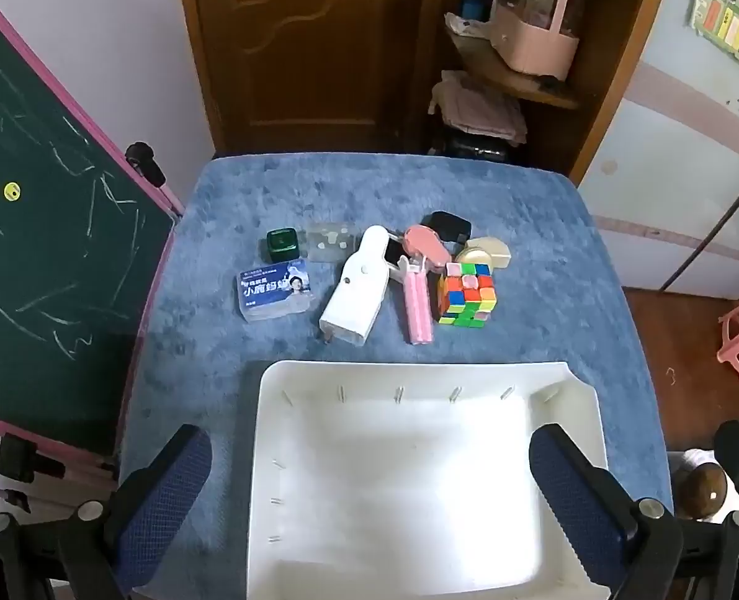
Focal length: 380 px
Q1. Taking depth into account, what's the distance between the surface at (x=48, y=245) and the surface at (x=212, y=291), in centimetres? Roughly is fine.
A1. 27 centimetres

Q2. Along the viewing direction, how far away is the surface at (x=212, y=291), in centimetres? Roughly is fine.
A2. 45 centimetres

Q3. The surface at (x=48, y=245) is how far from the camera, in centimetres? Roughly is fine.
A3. 39 centimetres

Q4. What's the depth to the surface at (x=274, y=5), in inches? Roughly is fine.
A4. 39 inches

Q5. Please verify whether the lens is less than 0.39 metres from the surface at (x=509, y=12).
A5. no

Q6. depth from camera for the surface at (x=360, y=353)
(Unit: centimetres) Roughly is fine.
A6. 42 centimetres

